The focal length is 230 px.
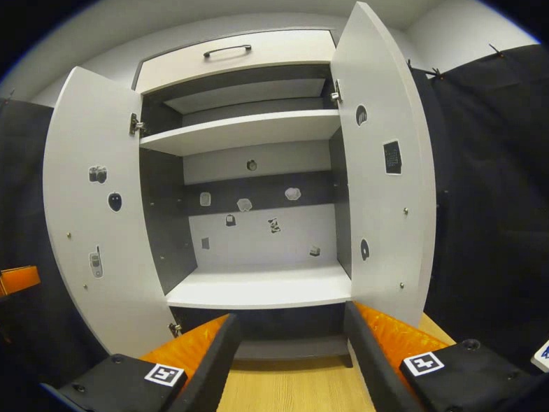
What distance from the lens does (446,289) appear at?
0.952 m

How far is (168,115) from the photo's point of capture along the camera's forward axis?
0.682 meters

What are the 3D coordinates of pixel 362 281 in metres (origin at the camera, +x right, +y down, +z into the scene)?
(0.179, 0.173, 0.406)

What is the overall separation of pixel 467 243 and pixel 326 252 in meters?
0.850

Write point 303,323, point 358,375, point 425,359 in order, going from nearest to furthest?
1. point 425,359
2. point 358,375
3. point 303,323

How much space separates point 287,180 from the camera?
82.2cm

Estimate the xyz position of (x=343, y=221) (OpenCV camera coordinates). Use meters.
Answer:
(0.215, 0.053, 0.669)

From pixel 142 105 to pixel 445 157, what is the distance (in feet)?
4.561

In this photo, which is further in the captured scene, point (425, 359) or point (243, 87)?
point (243, 87)

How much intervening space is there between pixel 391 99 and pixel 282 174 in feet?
2.021

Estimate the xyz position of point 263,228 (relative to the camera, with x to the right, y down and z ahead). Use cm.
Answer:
(-4.3, 9.6, 84.3)

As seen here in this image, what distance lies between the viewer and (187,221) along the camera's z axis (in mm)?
832

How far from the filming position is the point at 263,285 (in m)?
0.647

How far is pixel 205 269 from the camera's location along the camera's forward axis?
0.826 m

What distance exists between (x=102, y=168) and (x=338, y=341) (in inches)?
33.71

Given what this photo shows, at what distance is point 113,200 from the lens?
42.0 centimetres

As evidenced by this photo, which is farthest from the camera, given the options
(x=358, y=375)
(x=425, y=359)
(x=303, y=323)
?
(x=303, y=323)

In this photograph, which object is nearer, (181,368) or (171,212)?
(181,368)

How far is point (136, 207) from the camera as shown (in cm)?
51.5

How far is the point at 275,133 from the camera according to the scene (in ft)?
2.002

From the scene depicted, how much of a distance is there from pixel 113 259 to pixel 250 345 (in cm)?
52.7

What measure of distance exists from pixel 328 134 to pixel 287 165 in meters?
0.213

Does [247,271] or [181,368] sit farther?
[247,271]
